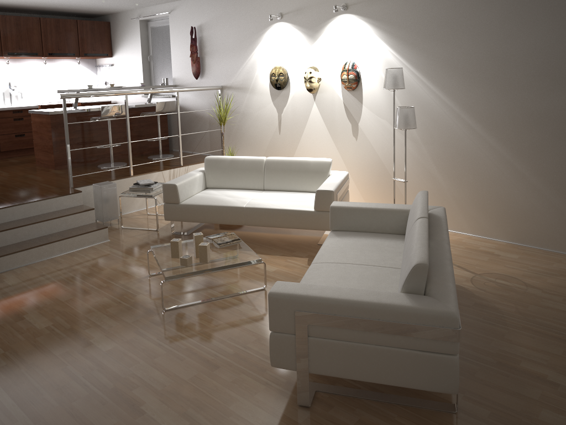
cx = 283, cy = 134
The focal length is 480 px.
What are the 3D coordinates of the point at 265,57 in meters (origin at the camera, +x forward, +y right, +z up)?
(6.36, -0.24, 1.01)

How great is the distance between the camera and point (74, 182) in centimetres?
567

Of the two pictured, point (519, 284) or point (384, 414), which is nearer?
point (384, 414)

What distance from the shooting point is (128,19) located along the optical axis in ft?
27.5

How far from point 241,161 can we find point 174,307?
7.02ft

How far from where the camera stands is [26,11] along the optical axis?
26.5ft

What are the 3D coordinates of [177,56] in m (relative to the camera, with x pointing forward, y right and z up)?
(7.59, -1.65, 1.23)

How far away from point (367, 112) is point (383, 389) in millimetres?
3329

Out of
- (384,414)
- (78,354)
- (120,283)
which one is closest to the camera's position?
(384,414)

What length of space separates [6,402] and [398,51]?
4.33m

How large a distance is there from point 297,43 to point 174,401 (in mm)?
4350

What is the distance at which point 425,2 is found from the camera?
15.9 ft

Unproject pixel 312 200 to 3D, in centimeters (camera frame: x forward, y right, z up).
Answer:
(477, 29, -65)

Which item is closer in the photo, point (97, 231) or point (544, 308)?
point (544, 308)

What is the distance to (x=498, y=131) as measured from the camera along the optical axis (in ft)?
14.8

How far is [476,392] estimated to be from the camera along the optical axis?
2.48m

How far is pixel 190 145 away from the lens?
25.1ft

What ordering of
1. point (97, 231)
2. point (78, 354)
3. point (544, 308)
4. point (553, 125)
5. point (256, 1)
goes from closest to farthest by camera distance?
point (78, 354)
point (544, 308)
point (553, 125)
point (97, 231)
point (256, 1)

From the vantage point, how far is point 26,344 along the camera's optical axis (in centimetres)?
305

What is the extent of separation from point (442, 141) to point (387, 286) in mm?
2439

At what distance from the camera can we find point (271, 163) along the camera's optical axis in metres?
5.26

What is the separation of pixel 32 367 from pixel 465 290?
115 inches

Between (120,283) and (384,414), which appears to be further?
(120,283)
